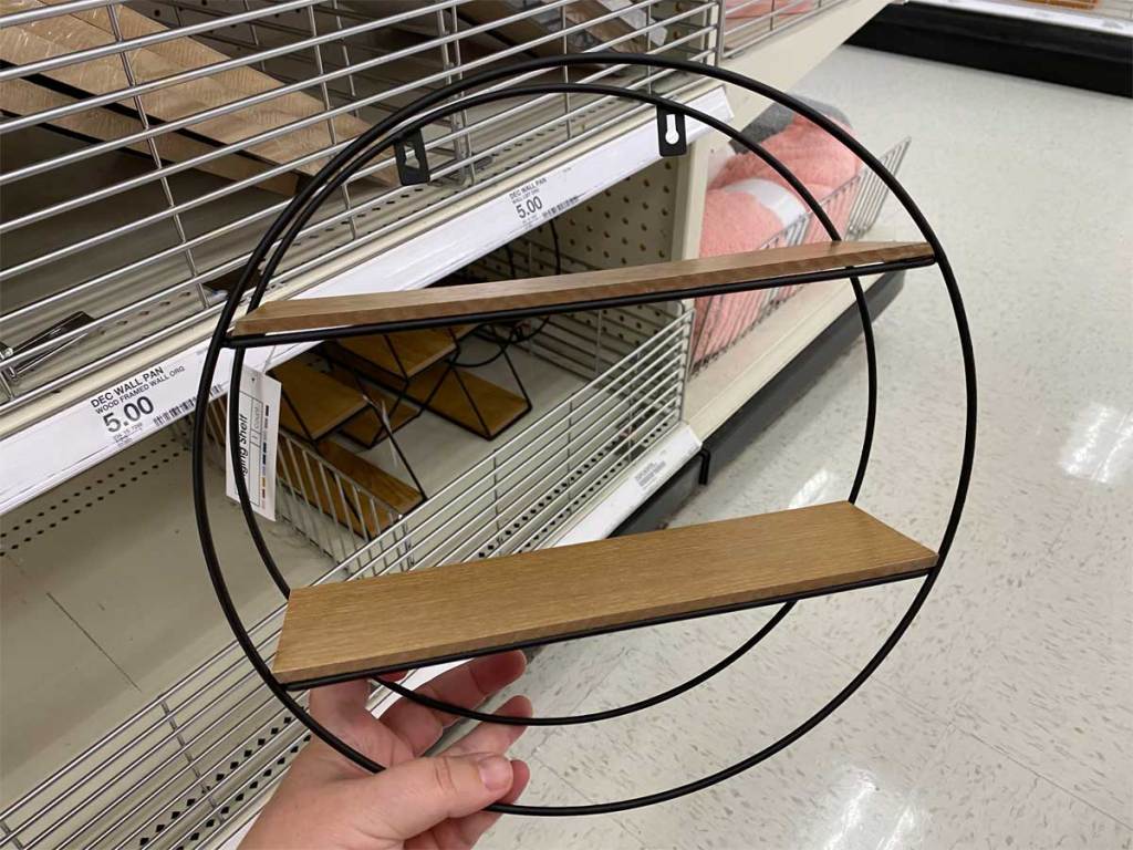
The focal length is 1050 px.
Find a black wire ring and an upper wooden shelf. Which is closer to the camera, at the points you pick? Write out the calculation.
Black wire ring: at (617, 93), depth ≈ 40.8 cm
Upper wooden shelf: at (584, 288), depth ≈ 36.9 cm
Depths: 36.9 < 40.8
Closer: upper wooden shelf
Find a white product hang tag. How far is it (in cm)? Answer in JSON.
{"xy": [256, 441], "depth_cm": 44.0}
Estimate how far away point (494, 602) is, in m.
0.42
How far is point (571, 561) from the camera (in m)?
0.45
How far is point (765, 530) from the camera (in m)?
0.46
